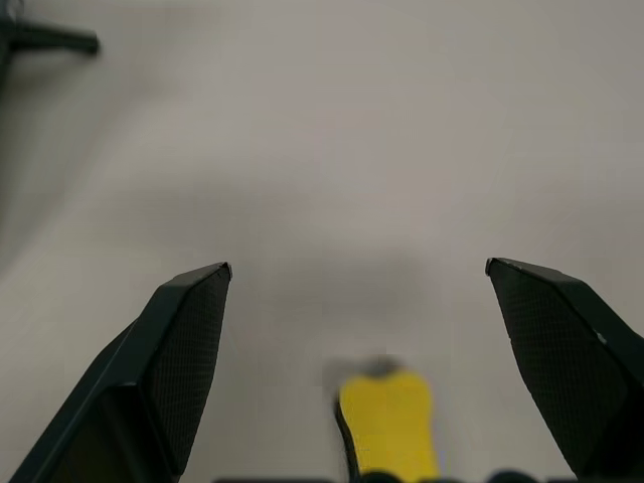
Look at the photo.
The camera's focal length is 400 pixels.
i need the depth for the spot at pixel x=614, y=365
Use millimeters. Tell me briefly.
Maybe 61mm.

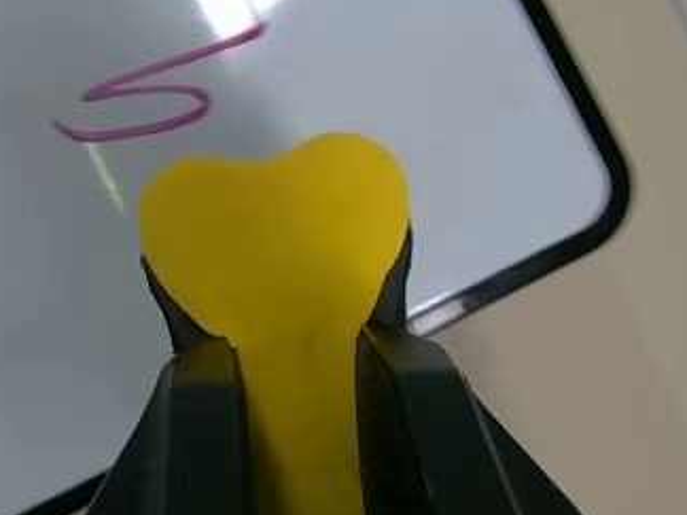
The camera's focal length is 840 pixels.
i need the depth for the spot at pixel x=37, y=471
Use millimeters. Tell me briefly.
Maybe 176mm.

